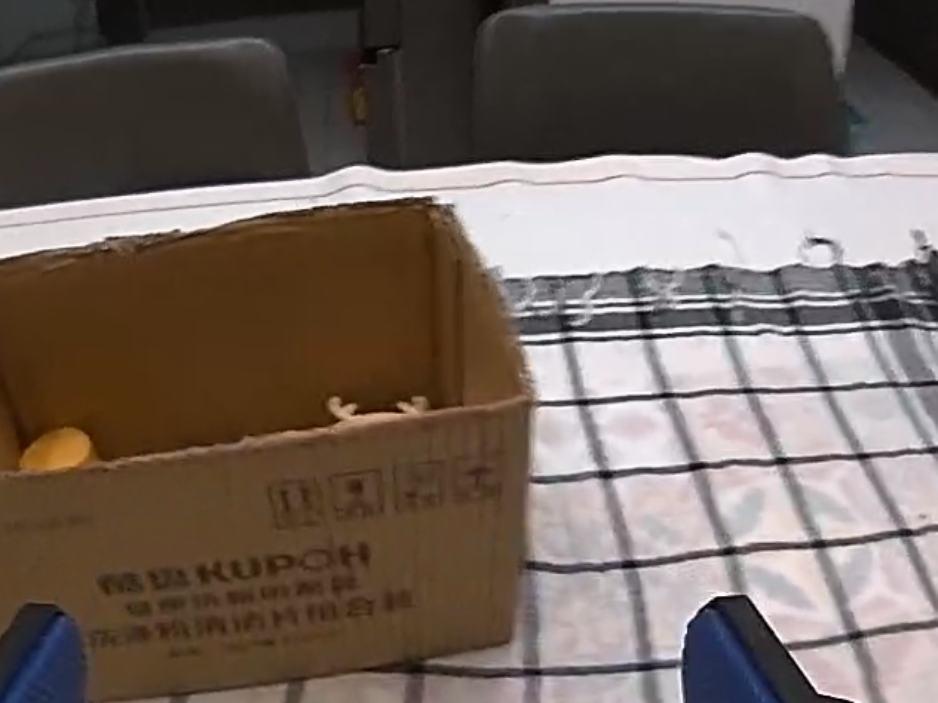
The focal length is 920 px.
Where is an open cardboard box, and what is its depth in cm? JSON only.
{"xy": [250, 549], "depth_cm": 32.5}
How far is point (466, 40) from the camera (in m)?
1.742
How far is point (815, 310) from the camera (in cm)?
57.8
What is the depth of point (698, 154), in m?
0.807
